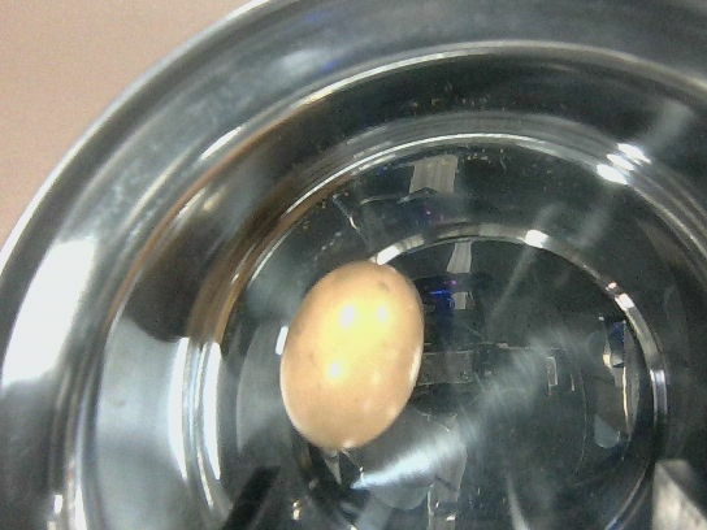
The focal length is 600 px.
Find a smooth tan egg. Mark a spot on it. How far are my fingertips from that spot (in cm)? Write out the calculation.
Where the fingertips would meet: pixel (465, 477), depth: about 16.0 cm
Smooth tan egg: pixel (351, 360), depth: about 17.6 cm
Ahead = object depth - fingertip depth = 17.6 - 16.0 = 1.6 cm
Right of the fingertips: about -3.2 cm
Down from the fingertips: about -2.9 cm
Distance = sqrt(ahead^2 + right^2 + down^2) = sqrt(1.6^2 + (-3.2)^2 + (-2.9)^2) = 4.6 cm
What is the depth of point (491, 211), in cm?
20.9
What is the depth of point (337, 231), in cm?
20.5
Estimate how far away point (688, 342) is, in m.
0.203
